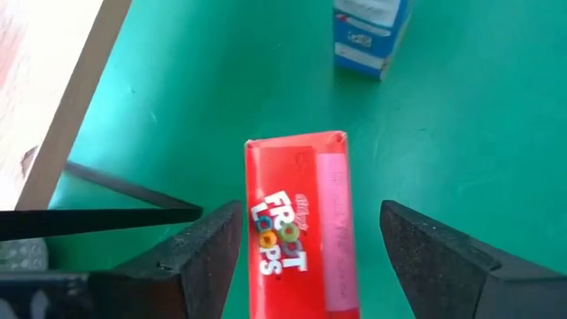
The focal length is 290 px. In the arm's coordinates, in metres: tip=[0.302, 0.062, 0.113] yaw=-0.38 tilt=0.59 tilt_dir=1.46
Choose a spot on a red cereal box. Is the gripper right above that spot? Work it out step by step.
Red cereal box: at (302, 267)
Going straight down, the gripper lands at: (312, 212)
Gap right in the picture ≈ -0.003 m
Gap up in the picture ≈ -0.019 m
Picture right, in the arm's axes = (cos(yaw), sin(yaw)) = (cos(-0.38), sin(-0.38)) = (0.929, -0.371)
Picture up, in the arm's axes = (-sin(yaw), cos(yaw)) = (0.371, 0.929)
Move = gap right × picture right + gap up × picture up = -0.003 × (0.929, -0.371) + (-0.019) × (0.371, 0.929) = (-0.010, -0.017) m
New position = tip + move = (0.302, 0.062) + (-0.010, -0.017) = (0.292, 0.045) m
Distance to move = √((-0.010)² + (-0.017)²) = 0.01972 m
Lined up (within 0.02 m)? 0.01972 < 0.02, so yes
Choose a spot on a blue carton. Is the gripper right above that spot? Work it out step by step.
Blue carton: at (368, 20)
Going straight down, the gripper lands at: (312, 212)
Gap right in the picture ≈ 0.031 m
Gap up in the picture ≈ 0.106 m
Picture right, in the arm's axes = (cos(yaw), sin(yaw)) = (cos(-0.38), sin(-0.38)) = (0.929, -0.371)
Picture up, in the arm's axes = (-sin(yaw), cos(yaw)) = (0.371, 0.929)
Move = gap right × picture right + gap up × picture up = 0.031 × (0.929, -0.371) + 0.106 × (0.371, 0.929) = (0.068, 0.087) m
New position = tip + move = (0.302, 0.062) + (0.068, 0.087) = (0.370, 0.149) m
Distance to move = √(0.068² + 0.087²) = 0.110 m
Lined up (within 0.02 m)? 0.110 ≥ 0.02, so no
